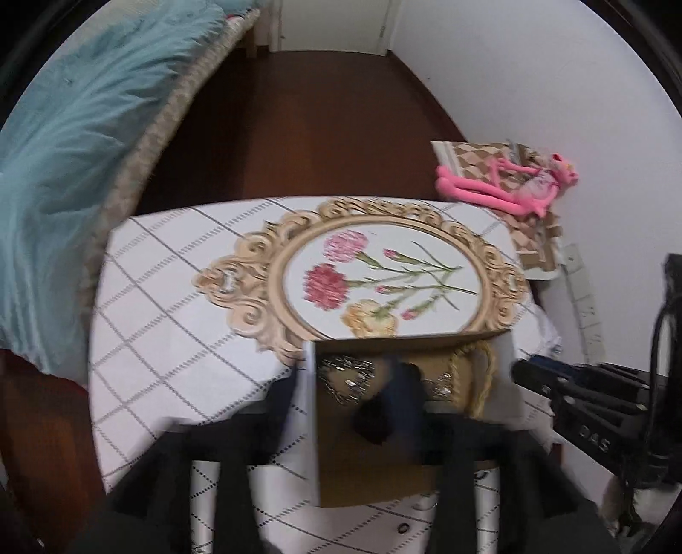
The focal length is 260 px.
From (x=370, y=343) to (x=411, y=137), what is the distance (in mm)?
1192

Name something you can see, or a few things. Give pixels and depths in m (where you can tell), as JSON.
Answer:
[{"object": "box", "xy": [362, 468], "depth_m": 0.201}, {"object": "silver chain", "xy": [345, 379]}]

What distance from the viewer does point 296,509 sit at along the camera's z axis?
0.18 m

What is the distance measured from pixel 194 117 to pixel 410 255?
1348mm

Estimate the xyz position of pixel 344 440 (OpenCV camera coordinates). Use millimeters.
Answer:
(1, 136, 208)

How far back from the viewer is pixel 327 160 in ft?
3.03

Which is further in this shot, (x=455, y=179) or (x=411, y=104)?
(x=411, y=104)

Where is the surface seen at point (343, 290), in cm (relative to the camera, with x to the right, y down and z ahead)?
(0.1, 0.1, 26.1)

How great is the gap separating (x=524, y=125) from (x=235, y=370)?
3.616 feet

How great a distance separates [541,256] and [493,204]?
22.4cm

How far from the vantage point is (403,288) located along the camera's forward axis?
271 mm

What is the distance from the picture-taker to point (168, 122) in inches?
14.55

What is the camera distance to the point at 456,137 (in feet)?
3.49

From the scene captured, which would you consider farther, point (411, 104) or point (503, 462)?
point (411, 104)

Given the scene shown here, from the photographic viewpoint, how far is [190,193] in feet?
2.59

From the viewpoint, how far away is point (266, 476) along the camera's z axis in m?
0.19

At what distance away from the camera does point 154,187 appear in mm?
776

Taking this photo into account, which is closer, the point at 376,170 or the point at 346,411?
the point at 346,411
